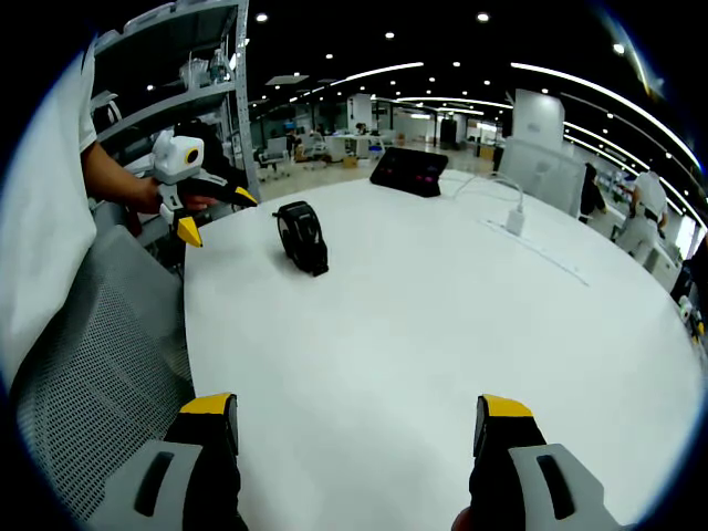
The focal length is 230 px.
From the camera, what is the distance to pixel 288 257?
1.186 ft

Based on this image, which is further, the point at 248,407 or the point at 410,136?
the point at 410,136

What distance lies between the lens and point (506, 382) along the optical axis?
0.547 feet

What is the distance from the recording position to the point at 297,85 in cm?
409.5

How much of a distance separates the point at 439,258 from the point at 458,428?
0.251 metres

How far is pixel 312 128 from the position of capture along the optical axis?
4.896m

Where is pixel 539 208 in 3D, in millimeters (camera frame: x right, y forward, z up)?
(590, 564, 235)

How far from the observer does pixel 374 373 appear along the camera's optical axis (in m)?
0.191

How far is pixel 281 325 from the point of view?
24.4 cm

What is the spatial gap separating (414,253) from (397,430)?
262mm

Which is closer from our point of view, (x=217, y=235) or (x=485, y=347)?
(x=485, y=347)

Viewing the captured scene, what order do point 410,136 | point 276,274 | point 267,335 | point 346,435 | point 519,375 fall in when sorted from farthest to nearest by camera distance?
1. point 410,136
2. point 276,274
3. point 267,335
4. point 519,375
5. point 346,435

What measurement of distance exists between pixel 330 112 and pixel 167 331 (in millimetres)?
6370

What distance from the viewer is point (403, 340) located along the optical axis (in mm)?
222

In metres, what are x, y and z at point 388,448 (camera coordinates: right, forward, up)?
(0.022, 0.136, -0.120)

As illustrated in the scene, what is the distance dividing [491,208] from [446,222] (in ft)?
0.693

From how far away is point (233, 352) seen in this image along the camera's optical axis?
0.213m

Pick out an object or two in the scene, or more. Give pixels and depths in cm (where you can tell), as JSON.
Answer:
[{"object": "grey mesh chair", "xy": [101, 366]}, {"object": "tape measure", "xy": [301, 235], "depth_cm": 30.3}]
